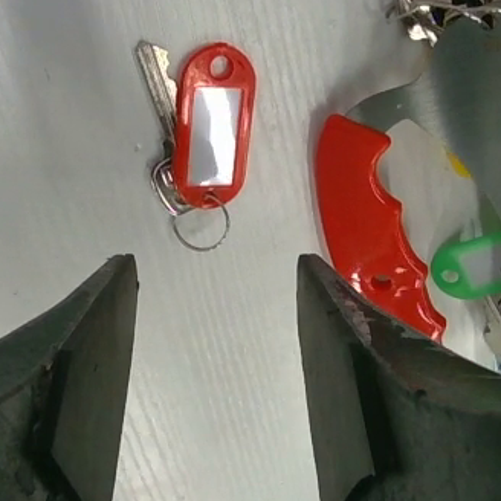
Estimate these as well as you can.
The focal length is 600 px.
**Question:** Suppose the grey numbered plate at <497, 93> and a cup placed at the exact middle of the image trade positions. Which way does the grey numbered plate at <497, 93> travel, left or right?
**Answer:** left

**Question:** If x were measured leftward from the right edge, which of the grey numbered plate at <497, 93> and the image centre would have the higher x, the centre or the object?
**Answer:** the centre

